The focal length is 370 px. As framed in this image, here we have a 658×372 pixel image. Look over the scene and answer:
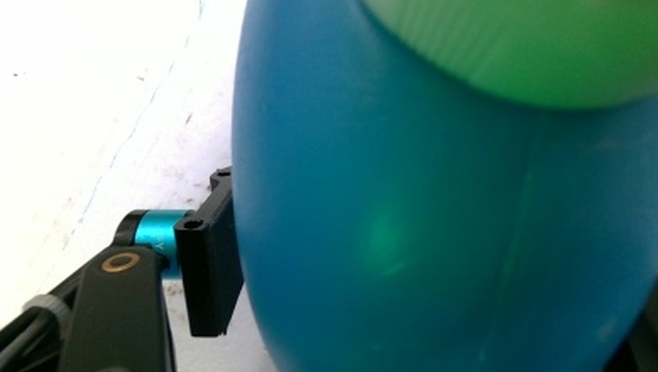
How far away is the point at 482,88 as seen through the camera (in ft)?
0.17

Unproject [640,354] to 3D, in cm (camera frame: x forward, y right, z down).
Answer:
(6.3, 5.4, 2.9)

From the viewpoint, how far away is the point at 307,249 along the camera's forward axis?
63mm

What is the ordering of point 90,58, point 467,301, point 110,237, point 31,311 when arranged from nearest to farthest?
point 467,301, point 31,311, point 110,237, point 90,58

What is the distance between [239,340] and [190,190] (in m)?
0.08

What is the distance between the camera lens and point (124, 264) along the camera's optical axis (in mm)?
85

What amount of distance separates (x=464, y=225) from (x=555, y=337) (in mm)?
26

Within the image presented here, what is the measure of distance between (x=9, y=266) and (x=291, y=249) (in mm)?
199

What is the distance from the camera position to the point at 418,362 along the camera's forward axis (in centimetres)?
6.1

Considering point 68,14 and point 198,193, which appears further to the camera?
point 68,14

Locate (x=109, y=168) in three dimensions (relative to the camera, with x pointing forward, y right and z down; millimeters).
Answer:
(201, -120, -10)

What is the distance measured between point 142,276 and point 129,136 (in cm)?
15.1

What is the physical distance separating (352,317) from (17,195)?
21.6 centimetres

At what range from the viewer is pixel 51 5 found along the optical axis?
223 mm

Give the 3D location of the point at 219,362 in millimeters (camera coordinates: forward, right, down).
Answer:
(179, -53, 86)

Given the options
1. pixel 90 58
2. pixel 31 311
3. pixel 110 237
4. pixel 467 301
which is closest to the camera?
pixel 467 301

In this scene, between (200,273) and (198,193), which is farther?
(198,193)

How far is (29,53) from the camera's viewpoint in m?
0.21

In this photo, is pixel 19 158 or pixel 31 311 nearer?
pixel 31 311

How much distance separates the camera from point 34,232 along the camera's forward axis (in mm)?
191

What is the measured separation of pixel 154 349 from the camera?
6.2 centimetres

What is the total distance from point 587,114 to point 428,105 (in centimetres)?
2.3

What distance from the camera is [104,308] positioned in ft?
0.23
